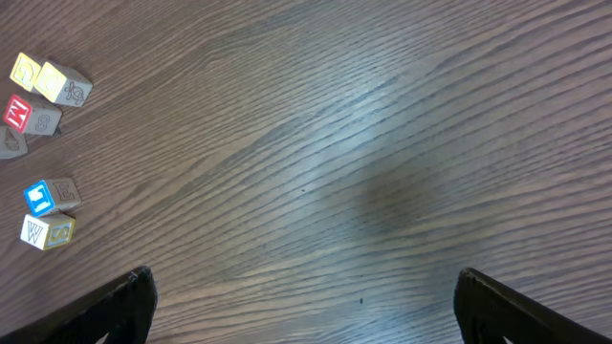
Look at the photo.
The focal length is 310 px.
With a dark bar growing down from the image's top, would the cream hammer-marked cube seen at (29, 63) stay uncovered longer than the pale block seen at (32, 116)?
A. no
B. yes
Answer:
A.
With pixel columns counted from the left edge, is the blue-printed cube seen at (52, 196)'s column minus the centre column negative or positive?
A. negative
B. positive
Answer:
A.
